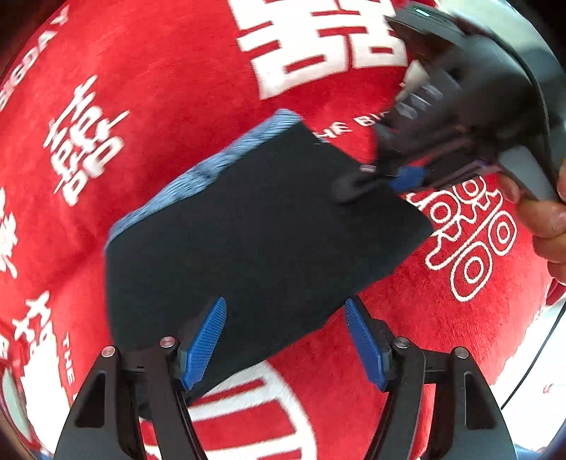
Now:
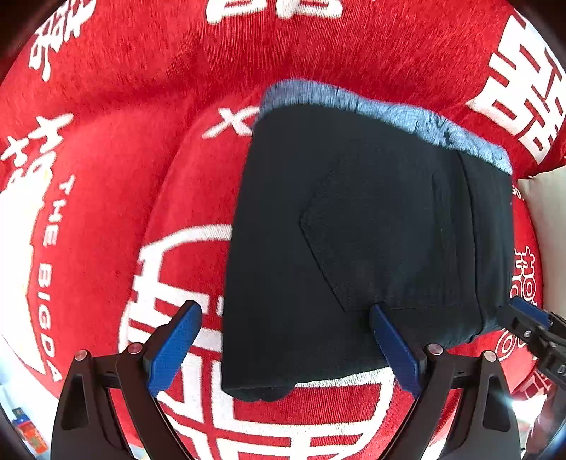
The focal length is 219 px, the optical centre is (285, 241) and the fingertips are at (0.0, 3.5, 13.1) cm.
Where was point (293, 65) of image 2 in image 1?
[130, 194]
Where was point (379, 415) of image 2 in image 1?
[303, 427]
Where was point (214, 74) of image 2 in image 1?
[100, 232]
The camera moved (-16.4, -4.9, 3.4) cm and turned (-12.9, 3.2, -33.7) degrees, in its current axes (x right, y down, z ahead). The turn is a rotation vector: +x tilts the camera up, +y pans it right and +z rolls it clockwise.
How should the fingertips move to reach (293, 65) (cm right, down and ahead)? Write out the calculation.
Match in image 1: (130, 194)
Lens distortion: too large to triangulate
Depth by eye: about 18.8 cm
Right of the camera: about 1.0 cm
Down from the camera: about -19.9 cm
From the fingertips = (right, down, depth) - fingertips = (1.0, -19.9, 18.8) - (0.0, 3.5, 13.1) = (1.0, -23.4, 5.7) cm
Between the fingers? no
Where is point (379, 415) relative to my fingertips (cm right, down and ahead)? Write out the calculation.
Match in image 1: (303, 427)
Lens distortion: too large to triangulate
Depth by eye: about 13.8 cm
Right of the camera: about 8.6 cm
Down from the camera: about 15.9 cm
From the fingertips = (right, down, depth) - fingertips = (8.6, 15.9, 13.8) - (0.0, 3.5, 13.1) = (8.6, 12.4, 0.7) cm
Between the fingers? no
